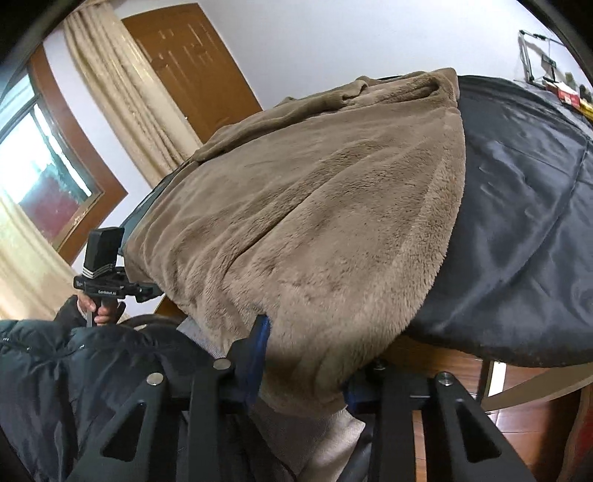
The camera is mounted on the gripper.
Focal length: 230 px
[INFO] the point at (303, 132) distance from viewpoint (cm): 24
[INFO] the point at (311, 144) depth beyond the point at (231, 360) (cm): 13
[INFO] the point at (135, 144) to the point at (332, 152) depth separation (cm): 81
[INFO] true distance the point at (135, 144) to the point at (130, 189) (cm): 28
[INFO] the point at (193, 380) depth estimate (cm): 6
[INFO] the point at (130, 189) depth (cm): 107
